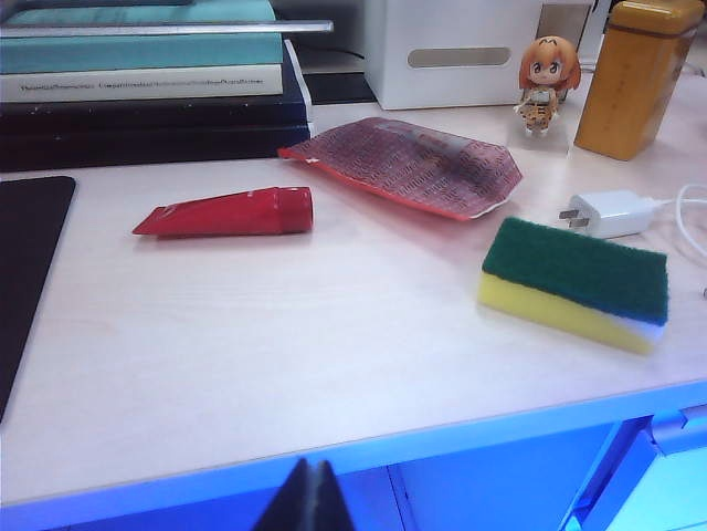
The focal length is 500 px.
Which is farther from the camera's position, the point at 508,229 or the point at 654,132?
the point at 654,132

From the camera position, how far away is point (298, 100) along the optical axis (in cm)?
46.8

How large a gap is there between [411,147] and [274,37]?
6.76 inches

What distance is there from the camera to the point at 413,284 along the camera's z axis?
33.5 cm

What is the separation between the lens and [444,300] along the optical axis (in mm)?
322

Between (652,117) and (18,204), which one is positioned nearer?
(18,204)

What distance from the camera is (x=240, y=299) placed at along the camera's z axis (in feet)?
1.04

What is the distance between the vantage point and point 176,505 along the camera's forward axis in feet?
0.76

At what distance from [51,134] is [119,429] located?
1.026 ft

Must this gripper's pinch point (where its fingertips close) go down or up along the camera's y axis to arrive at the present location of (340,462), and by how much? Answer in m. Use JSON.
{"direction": "down", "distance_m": 0.057}

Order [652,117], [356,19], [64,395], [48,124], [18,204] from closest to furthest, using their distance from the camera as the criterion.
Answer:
[64,395] → [18,204] → [48,124] → [652,117] → [356,19]

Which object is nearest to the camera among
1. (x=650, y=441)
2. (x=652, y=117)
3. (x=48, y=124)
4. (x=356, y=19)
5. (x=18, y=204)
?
(x=650, y=441)

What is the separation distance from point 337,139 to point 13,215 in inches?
10.30

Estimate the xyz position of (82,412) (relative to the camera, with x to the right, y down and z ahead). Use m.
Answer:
(-0.138, 0.072, 0.249)

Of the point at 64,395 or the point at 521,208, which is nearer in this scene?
the point at 64,395

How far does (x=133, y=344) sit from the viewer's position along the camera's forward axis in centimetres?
28.5

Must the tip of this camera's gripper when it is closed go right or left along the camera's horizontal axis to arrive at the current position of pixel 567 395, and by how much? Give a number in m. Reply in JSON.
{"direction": "right", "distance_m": 0.117}

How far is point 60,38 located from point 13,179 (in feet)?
0.41

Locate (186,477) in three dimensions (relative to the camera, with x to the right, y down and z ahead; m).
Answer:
(-0.079, 0.094, 0.225)

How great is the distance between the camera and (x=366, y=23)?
0.61 m

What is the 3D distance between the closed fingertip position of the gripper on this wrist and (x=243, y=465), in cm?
15.1

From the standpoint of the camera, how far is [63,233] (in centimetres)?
36.8

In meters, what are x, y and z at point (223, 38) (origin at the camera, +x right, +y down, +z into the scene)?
(-0.126, -0.207, 0.457)

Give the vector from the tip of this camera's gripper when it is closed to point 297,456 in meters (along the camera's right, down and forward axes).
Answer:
(-0.021, 0.050, 0.140)

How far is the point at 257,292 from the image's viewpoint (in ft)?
1.06

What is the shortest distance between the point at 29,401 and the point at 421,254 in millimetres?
248

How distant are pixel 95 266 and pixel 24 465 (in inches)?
5.82
